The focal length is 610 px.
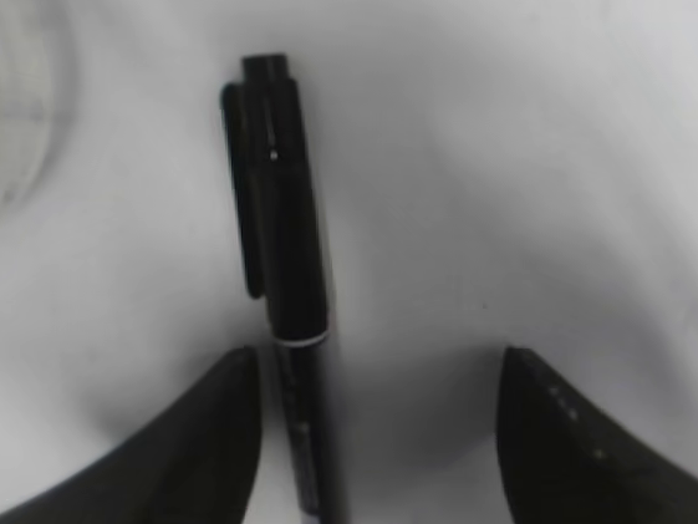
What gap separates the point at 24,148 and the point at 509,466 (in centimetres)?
10.1

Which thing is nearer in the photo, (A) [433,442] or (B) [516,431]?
(B) [516,431]

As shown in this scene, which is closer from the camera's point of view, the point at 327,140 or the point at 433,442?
the point at 327,140

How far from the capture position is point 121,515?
0.068 m

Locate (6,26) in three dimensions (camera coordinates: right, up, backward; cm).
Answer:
(-5.6, 3.8, -10.0)

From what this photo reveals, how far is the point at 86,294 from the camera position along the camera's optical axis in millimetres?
115

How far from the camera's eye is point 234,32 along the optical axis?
0.330 ft

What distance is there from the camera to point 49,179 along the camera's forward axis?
10.8 cm

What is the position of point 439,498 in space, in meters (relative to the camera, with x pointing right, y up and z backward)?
(0.019, -0.050, -0.132)

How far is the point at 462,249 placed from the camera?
0.375 feet

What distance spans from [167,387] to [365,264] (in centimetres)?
4.6

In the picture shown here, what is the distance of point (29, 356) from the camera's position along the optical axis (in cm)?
11.9

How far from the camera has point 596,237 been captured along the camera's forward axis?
0.375ft

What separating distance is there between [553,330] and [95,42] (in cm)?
9.8

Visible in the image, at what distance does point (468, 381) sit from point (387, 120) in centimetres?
5.4

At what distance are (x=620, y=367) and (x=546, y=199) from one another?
3.9cm

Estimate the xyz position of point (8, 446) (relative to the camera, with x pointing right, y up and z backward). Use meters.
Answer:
(-0.067, -0.036, -0.125)

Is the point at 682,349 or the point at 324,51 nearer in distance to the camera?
the point at 324,51

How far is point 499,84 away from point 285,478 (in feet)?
0.289

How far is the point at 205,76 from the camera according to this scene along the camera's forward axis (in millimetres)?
103

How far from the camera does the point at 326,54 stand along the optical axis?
0.102 metres
